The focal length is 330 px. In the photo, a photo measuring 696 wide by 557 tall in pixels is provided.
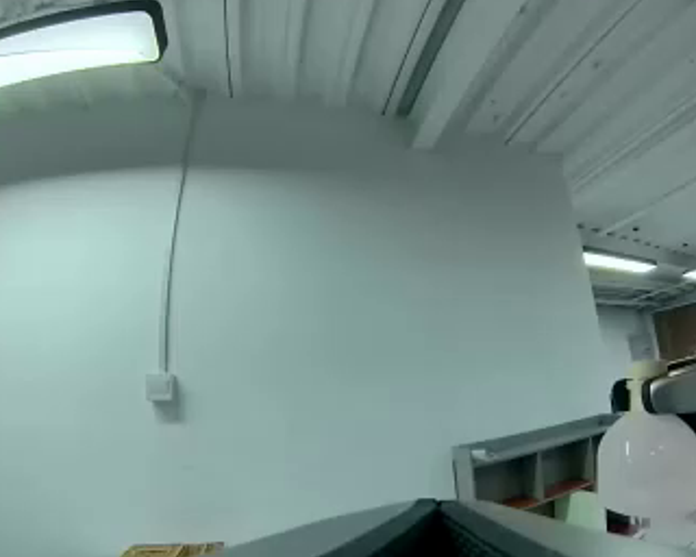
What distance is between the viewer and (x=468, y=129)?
1.746 m

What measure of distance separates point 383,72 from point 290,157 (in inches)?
23.07

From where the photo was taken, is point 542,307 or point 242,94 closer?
point 542,307

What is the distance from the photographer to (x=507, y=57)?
4.262 ft

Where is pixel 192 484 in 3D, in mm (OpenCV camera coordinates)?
(-562, 660, 968)

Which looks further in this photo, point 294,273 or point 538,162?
point 538,162

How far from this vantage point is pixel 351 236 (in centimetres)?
138.0

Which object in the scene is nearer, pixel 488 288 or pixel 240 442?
pixel 240 442

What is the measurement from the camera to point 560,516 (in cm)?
97.7

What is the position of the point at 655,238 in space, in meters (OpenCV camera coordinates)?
(3.321, -0.625, 2.690)

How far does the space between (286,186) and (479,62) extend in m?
0.913

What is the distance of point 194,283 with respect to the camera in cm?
121.7

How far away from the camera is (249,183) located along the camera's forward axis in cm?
139.7

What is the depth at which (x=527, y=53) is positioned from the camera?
1263 millimetres

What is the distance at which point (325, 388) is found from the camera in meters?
1.147

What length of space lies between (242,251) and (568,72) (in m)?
1.704

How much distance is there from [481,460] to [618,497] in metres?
1.025

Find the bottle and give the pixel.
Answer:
[653, 466]
